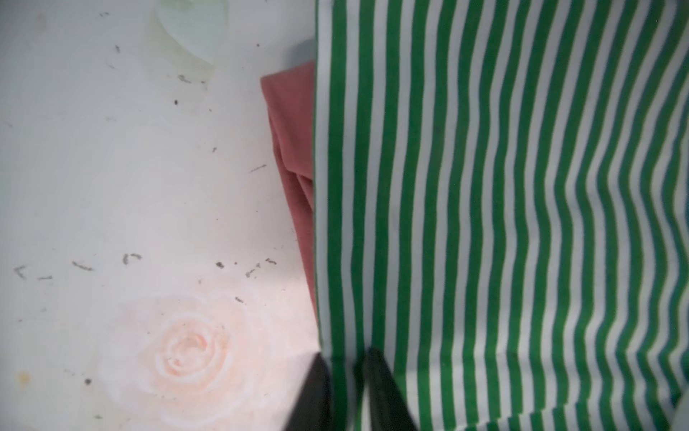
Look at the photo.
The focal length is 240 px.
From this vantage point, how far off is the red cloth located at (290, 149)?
Around 9.8 cm.
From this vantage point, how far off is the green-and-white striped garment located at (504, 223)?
Around 10.8 cm.
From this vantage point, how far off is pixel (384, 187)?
Around 10.2 cm.
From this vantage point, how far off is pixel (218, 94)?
Around 12.0 cm.
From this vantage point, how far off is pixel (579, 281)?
Around 10.9 cm.
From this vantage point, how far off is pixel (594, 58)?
Around 10.2 cm.
